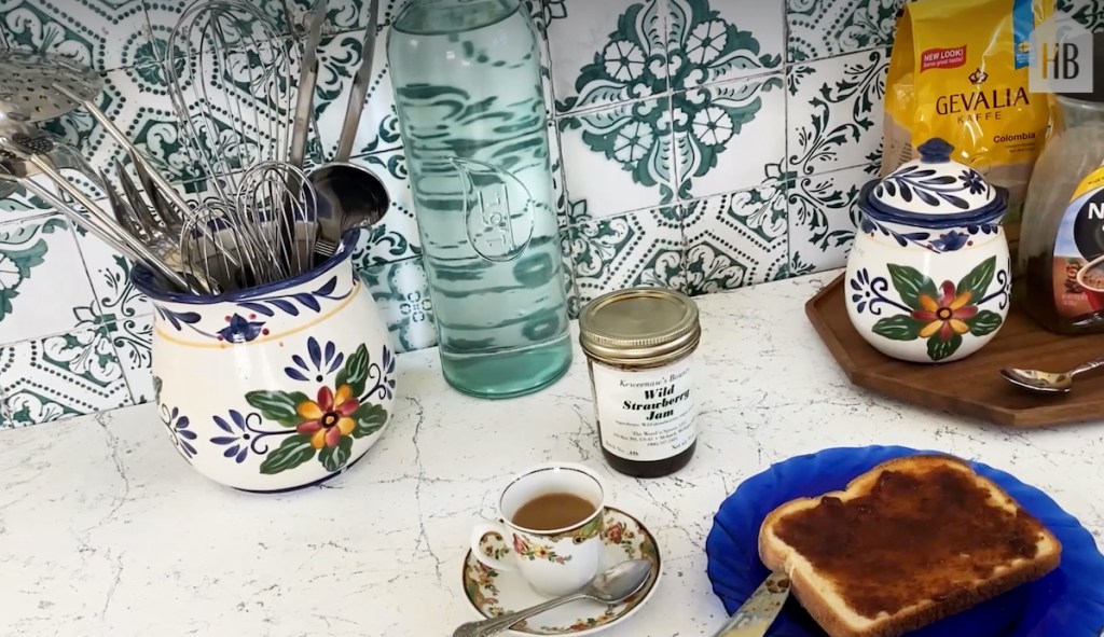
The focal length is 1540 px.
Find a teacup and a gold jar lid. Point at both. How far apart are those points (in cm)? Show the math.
Teacup: pixel (549, 528), depth ≈ 88.1 cm
Gold jar lid: pixel (639, 326), depth ≈ 93.6 cm
Offset across the image ≈ 12.8 cm
Depth offset = 93.6 − 88.1 = 5.5 cm
Total distance = √(offset across the image² + depth offset²) = √(12.8² + 5.5²) = 13.9 cm
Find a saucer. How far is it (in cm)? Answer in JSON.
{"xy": [574, 612], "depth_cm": 86.8}
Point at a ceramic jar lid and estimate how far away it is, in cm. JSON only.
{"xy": [936, 190], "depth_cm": 97.2}
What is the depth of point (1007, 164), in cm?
108.3
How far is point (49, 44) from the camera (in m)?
0.998
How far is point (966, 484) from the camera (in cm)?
89.6
